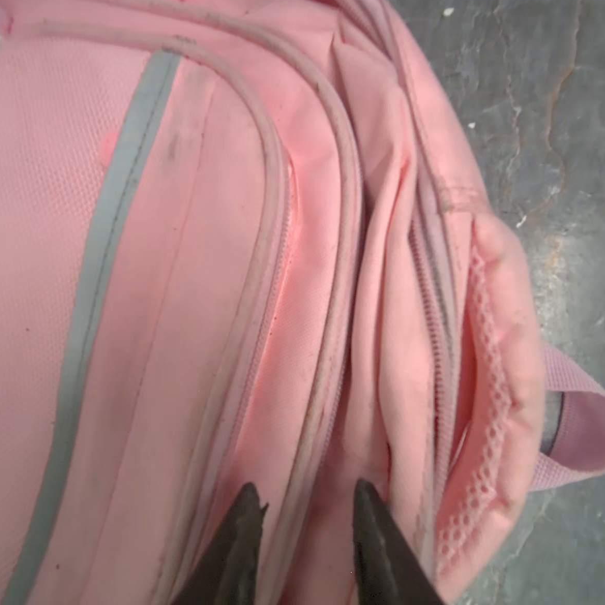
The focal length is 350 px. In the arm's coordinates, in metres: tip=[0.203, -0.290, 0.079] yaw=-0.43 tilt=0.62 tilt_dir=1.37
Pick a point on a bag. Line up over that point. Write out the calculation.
Bag: at (173, 250)
Where the gripper would land: (307, 497)
Gap right in the picture: about -0.047 m
Gap up in the picture: about 0.070 m
Picture right, in the arm's axes = (cos(yaw), sin(yaw)) = (cos(-0.43), sin(-0.43)) = (0.909, -0.417)
Picture up, in the arm's axes = (-sin(yaw), cos(yaw)) = (0.417, 0.909)
Move = gap right * picture right + gap up * picture up = -0.047 * (0.909, -0.417) + 0.070 * (0.417, 0.909) = (-0.014, 0.083) m
New position = tip + move = (0.203, -0.290) + (-0.014, 0.083) = (0.189, -0.207) m
Length of the move = sqrt((-0.014)^2 + 0.083^2) = 0.084 m
Lined up before moving (within 0.02 m)? 0.084 >= 0.02, so no
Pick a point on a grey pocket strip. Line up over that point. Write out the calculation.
Grey pocket strip: at (145, 114)
Where the gripper would land: (307, 497)
Gap right in the picture: about -0.059 m
Gap up in the picture: about 0.117 m
Picture right, in the arm's axes = (cos(yaw), sin(yaw)) = (cos(-0.43), sin(-0.43)) = (0.909, -0.417)
Picture up, in the arm's axes = (-sin(yaw), cos(yaw)) = (0.417, 0.909)
Move = gap right * picture right + gap up * picture up = -0.059 * (0.909, -0.417) + 0.117 * (0.417, 0.909) = (-0.005, 0.131) m
New position = tip + move = (0.203, -0.290) + (-0.005, 0.131) = (0.198, -0.159) m
Length of the move = sqrt((-0.005)^2 + 0.131^2) = 0.131 m
Lined up before moving (within 0.02 m)? 0.131 >= 0.02, so no
